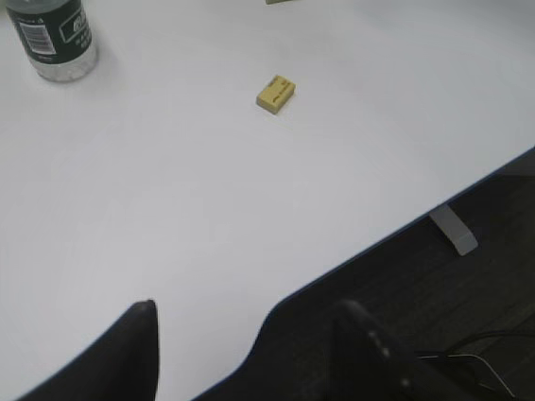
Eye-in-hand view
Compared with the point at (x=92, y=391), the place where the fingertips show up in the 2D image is higher.
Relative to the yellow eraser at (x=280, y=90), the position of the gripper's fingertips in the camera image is lower.
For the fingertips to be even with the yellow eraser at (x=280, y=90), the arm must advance 31.3 cm.
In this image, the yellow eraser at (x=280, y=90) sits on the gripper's right.
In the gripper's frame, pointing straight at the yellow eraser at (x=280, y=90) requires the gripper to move up.
